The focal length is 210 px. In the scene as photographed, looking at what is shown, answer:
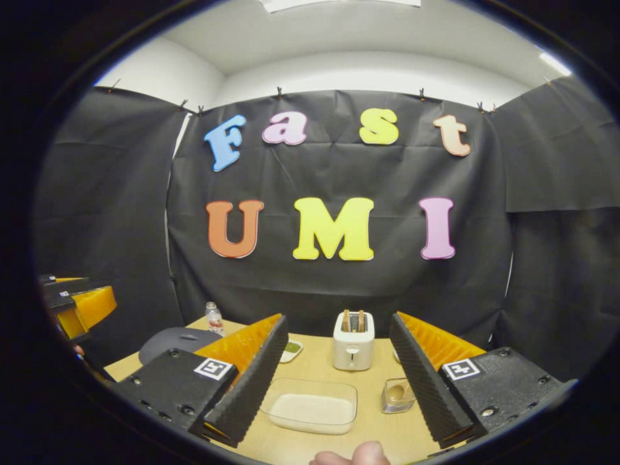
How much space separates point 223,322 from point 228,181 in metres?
0.806

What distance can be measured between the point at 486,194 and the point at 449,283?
0.580 metres

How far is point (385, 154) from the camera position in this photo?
35.90 inches

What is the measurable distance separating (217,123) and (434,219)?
1364mm

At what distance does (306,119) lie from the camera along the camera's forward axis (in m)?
0.991

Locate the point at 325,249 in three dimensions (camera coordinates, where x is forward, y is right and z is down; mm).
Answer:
(926, 70, 87)

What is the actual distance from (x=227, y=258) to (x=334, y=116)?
1020 mm

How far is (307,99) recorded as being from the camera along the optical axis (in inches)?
39.51

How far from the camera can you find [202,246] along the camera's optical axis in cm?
99.1

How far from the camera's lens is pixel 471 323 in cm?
73.9

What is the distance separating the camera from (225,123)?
1.010m

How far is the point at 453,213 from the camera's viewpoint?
0.810m

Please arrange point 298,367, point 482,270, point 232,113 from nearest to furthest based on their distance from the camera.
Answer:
point 298,367 → point 482,270 → point 232,113

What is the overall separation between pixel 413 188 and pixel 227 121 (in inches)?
44.89

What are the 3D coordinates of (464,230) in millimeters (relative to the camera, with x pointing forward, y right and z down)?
(798, 736, -18)

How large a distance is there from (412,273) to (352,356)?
51.7 cm

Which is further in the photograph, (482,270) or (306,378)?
(482,270)

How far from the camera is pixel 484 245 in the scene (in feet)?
2.501

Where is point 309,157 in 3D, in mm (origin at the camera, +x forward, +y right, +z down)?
(968, -13, -422)

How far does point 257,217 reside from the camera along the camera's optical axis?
3.198 ft

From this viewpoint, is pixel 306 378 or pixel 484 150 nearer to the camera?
pixel 306 378

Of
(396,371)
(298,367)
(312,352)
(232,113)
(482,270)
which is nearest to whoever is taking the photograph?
(396,371)

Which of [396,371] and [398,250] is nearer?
[396,371]
